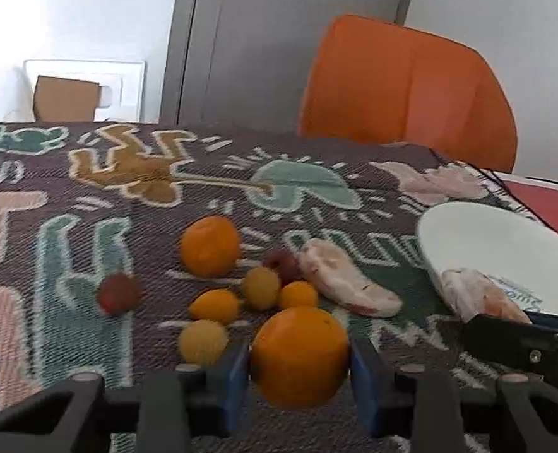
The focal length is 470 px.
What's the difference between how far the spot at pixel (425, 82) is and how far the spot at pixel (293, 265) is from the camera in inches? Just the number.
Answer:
21.8
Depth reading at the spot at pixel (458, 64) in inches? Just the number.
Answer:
34.4
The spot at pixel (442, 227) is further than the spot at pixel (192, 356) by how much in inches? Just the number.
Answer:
5.6
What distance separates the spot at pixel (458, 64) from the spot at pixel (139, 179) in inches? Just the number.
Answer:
29.0
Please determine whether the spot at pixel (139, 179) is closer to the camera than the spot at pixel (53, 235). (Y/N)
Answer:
N.
